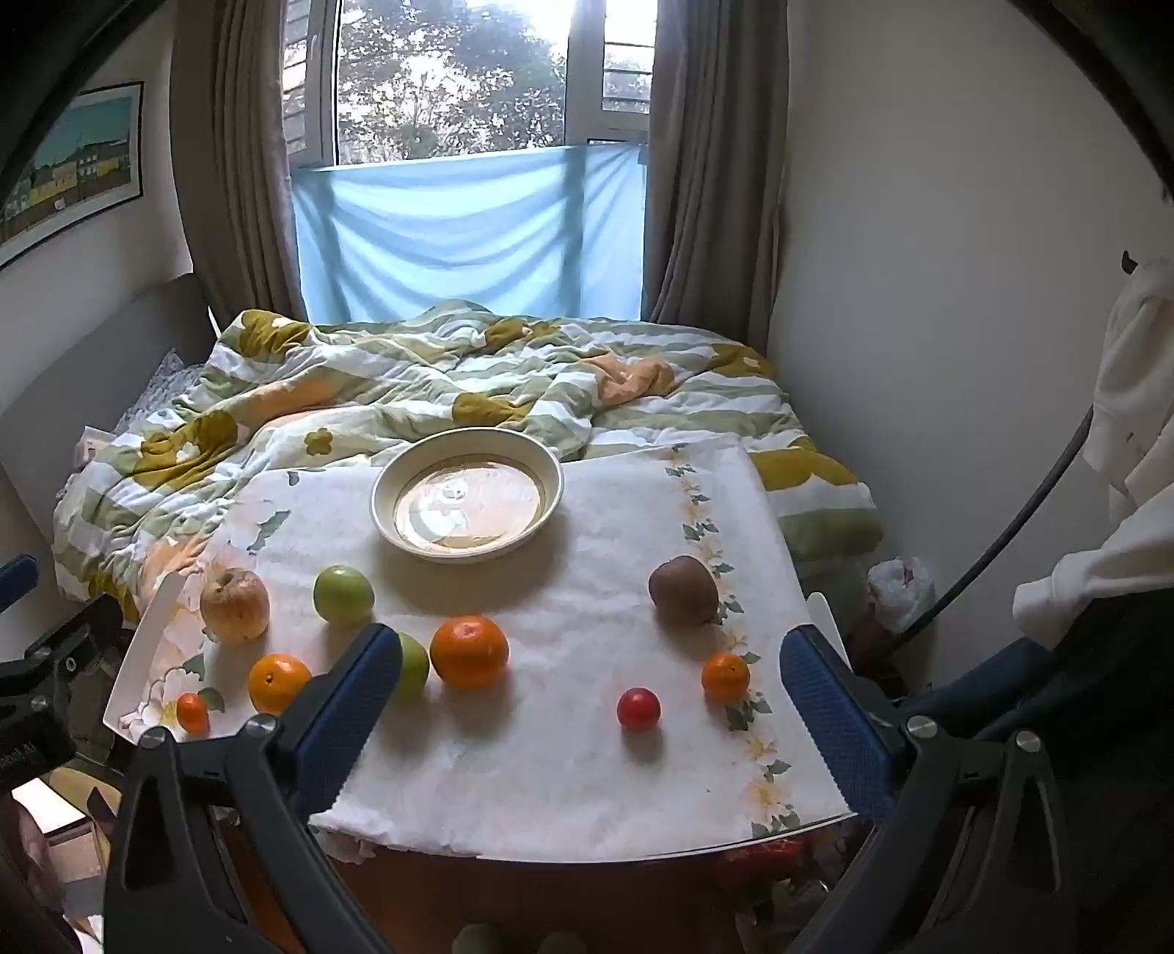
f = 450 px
**Does the kiwi at pixel x=682, y=591 surpass 0.09 meters in width?**
No.

**depth of the green-striped quilt at pixel x=287, y=392
(Unit: metres) Just the number.**
0.880

**From the camera, how far is the kiwi at pixel x=682, y=591, in metres? Just the number.**
0.353

